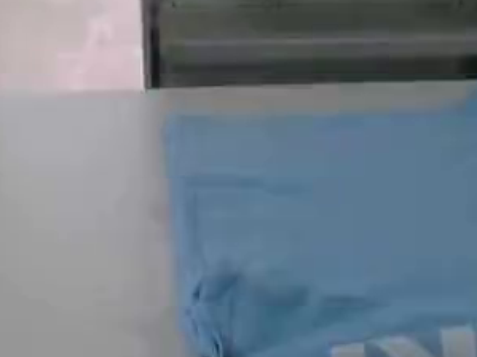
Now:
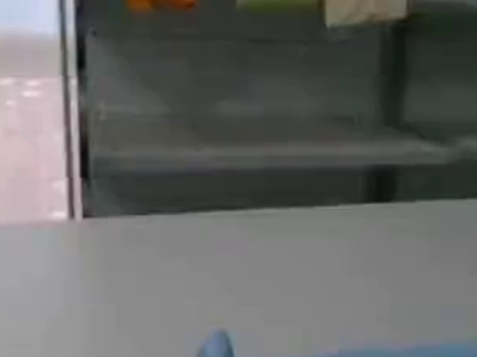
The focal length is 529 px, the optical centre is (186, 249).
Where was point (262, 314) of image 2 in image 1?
[287, 169]
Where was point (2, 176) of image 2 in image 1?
[84, 71]
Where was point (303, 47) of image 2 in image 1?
out of view
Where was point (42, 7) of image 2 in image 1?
out of view
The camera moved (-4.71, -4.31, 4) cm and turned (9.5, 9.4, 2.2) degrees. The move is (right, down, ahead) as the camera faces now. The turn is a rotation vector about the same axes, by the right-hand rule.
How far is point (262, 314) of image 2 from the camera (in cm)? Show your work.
Same point in image 1: (287, 169)
Lens distortion: small
Corrected for the turn = (287, 169) rotated by (-9.5, -9.4, -2.2) degrees = (197, 256)
Shift in x = 197 − 262 = -65 px
Pixels from centre = 197 − 186 = 11 px
Depth = (focal length × move right − pixels from centre × move ahead) ÷ shift = (529 × (-4.71) − 11 × 4) ÷ (-65) = (-2491.59 − 44) ÷ (-65) = -2535.59 ÷ (-65) = 39.0 cm
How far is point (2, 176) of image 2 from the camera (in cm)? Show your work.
Same point in image 1: (84, 71)
Lens distortion: small
Corrected for the turn = (84, 71) rotated by (-9.5, -9.4, -2.2) degrees = (-9, 164)
Shift in y = 164 − 176 = -12 px
Pixels from centre = 164 − 249 = -85 px
Depth = (focal length × move down − pixels from centre × move ahead) ÷ shift = (529 × (-4.31) − (-85) × 4) ÷ (-12) = (-2279.99 − (-340)) ÷ (-12) = -1939.99 ÷ (-12) = 161.7 cm
